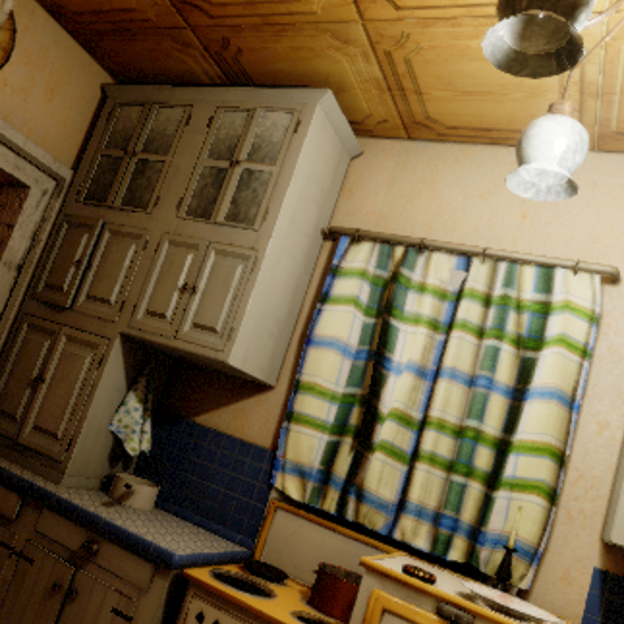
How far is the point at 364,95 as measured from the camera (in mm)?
2903

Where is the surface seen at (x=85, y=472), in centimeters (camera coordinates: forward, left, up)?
(278, 106, -75)

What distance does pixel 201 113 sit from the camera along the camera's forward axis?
120 inches

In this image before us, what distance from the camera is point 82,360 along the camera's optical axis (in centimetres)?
281

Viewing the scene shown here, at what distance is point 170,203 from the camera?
293 cm

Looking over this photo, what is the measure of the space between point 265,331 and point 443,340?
0.78 meters

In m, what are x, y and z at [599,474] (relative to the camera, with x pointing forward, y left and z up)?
(2.43, -1.06, -0.61)

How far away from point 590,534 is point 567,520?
85mm

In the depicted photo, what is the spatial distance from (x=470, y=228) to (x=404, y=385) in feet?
2.61

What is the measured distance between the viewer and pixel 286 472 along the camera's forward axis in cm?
277

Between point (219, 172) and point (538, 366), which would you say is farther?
point (219, 172)

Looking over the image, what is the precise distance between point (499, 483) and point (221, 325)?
1.27 metres

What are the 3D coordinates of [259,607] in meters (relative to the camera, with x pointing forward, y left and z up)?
(2.07, 0.18, -1.00)

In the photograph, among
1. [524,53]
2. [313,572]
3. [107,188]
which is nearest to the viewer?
[524,53]

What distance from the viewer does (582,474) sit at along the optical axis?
245cm

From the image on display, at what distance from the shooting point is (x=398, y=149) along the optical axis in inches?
125

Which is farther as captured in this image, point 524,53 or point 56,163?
point 56,163

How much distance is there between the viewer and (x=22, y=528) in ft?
8.12

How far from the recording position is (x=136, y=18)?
2.81 m

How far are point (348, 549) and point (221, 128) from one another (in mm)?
2009

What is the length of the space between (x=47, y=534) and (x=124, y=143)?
1.94m

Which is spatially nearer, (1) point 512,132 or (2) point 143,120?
(1) point 512,132

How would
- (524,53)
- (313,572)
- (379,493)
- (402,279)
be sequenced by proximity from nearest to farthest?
(524,53) → (313,572) → (379,493) → (402,279)
